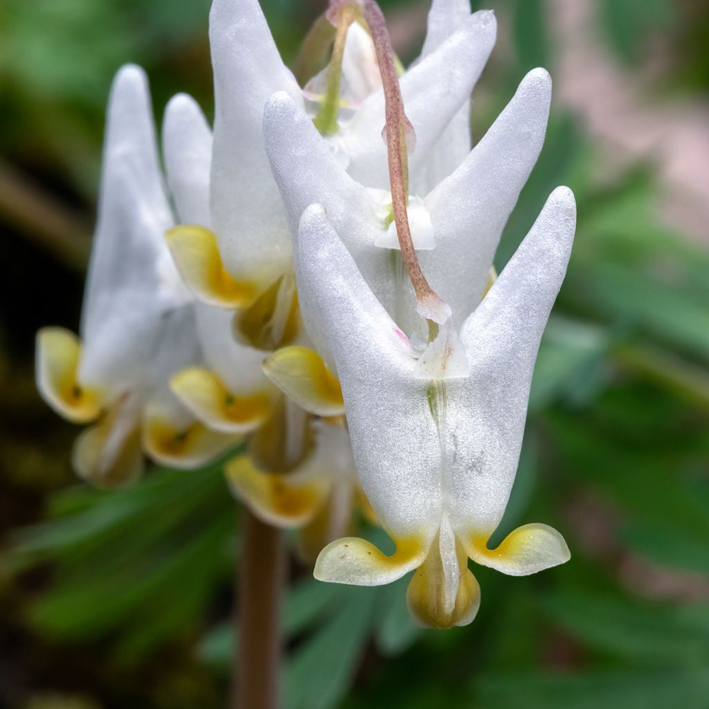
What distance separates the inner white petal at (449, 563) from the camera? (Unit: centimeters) 5.7 cm.
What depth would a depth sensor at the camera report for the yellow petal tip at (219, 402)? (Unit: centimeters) 7.1 cm.
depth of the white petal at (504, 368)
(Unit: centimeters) 5.7 cm.
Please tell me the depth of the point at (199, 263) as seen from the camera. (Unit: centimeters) 6.6 cm.
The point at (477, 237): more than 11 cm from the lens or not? No.
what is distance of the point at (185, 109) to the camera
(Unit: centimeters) 7.1 cm.
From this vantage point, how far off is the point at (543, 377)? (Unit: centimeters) 9.6 cm.
